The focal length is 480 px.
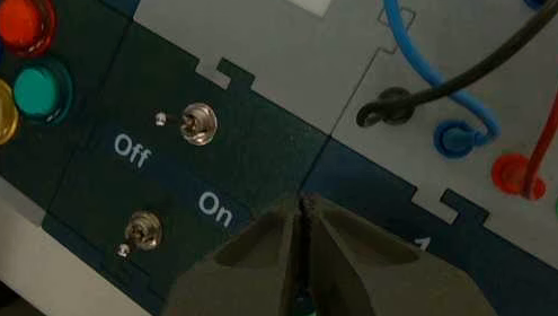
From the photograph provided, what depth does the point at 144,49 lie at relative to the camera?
20.3 cm

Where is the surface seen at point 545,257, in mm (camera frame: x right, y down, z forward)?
(90, 34, 165)

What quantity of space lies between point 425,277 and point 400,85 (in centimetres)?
10.2

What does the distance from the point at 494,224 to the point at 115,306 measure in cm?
25.4

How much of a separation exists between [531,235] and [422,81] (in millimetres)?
64

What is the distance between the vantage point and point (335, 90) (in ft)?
0.592

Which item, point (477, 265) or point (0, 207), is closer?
point (477, 265)

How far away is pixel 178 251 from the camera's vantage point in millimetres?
209

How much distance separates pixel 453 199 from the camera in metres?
0.172

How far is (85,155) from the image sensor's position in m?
0.218

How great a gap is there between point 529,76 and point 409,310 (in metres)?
0.118

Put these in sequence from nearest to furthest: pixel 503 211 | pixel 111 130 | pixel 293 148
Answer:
pixel 503 211 < pixel 293 148 < pixel 111 130

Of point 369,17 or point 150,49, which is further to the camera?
point 150,49

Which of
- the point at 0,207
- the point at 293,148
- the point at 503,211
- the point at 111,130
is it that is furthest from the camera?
the point at 0,207

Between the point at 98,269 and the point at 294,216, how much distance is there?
5.47 inches

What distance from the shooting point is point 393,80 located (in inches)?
6.83

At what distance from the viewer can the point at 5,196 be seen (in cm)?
23.6

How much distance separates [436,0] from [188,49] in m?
0.099

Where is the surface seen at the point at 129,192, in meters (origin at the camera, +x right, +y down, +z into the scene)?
(-0.067, 0.015, 0.214)

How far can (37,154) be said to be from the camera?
227 mm

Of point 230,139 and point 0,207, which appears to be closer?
point 230,139

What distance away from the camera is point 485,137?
16.4 cm

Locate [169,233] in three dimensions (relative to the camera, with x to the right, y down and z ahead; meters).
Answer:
(-0.047, 0.032, 0.209)
